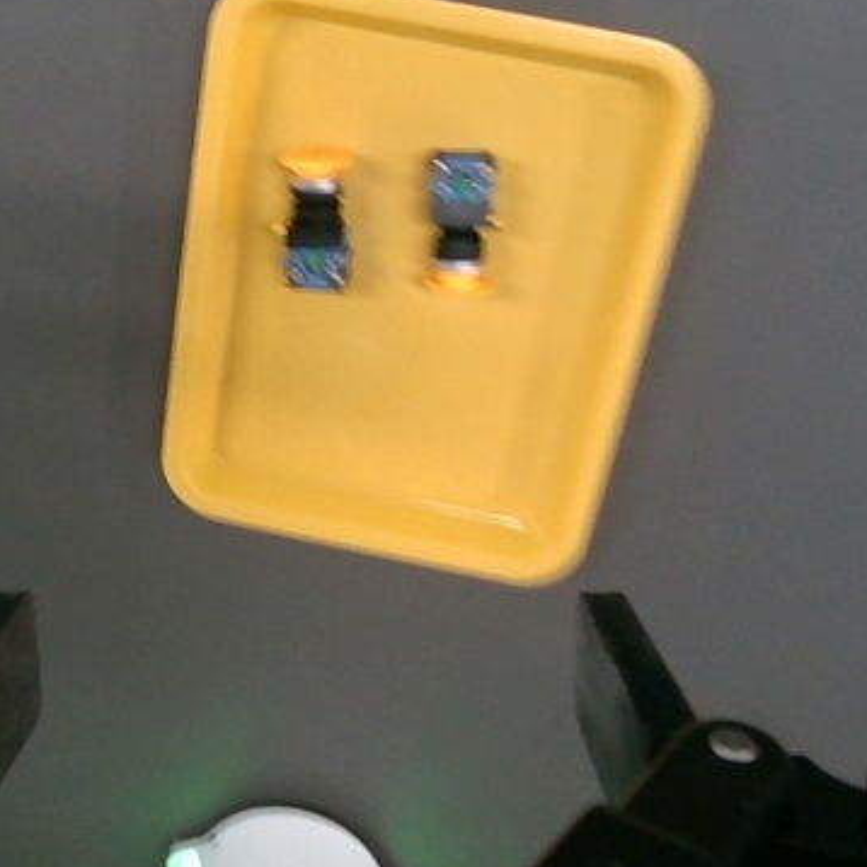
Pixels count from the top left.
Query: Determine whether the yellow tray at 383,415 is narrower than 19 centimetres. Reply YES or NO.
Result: NO.
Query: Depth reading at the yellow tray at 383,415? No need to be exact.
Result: Approximately 59 centimetres.
